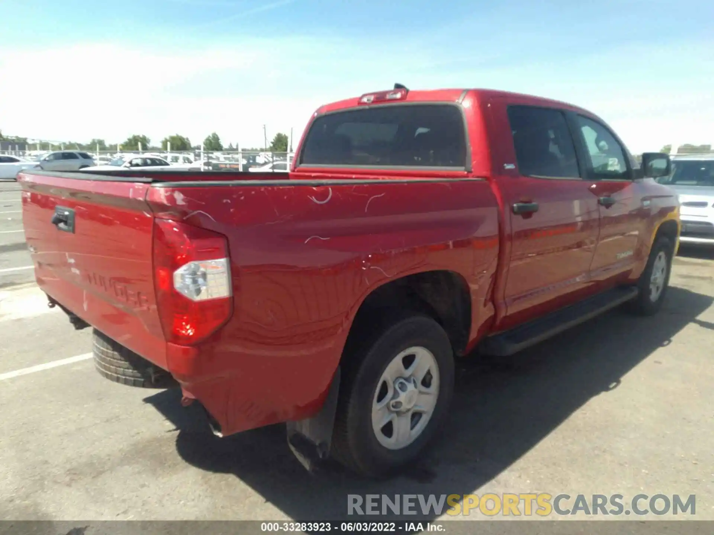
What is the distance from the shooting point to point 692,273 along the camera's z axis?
8227 millimetres

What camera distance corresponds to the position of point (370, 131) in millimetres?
4148

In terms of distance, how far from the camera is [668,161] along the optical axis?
5227 millimetres

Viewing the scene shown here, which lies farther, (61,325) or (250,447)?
(61,325)

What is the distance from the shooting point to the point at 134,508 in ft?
8.77

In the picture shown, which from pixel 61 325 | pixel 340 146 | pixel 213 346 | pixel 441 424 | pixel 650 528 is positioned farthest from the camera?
pixel 61 325

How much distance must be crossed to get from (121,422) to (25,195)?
1461mm

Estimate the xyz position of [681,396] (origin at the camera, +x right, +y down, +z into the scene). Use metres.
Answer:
(2.32, 0.92, 4.00)

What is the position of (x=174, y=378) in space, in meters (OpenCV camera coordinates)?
(-0.70, 0.42, 2.15)

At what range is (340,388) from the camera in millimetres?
2604

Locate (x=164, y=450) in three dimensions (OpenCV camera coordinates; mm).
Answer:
(-1092, 1035, 3170)

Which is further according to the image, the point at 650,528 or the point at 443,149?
the point at 443,149

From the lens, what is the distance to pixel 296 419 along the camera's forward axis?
2.43 m

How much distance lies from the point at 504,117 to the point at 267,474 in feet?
8.41

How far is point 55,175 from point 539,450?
302cm

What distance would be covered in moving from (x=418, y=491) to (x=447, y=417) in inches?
32.4

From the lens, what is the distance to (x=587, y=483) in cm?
293

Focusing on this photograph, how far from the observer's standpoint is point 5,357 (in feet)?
14.8

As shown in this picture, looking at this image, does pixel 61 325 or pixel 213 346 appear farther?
pixel 61 325

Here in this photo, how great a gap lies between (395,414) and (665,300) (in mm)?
5054

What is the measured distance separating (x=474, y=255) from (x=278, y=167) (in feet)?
73.0

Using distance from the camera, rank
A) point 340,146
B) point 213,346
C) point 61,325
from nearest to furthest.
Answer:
1. point 213,346
2. point 340,146
3. point 61,325

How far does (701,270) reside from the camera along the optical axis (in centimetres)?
847
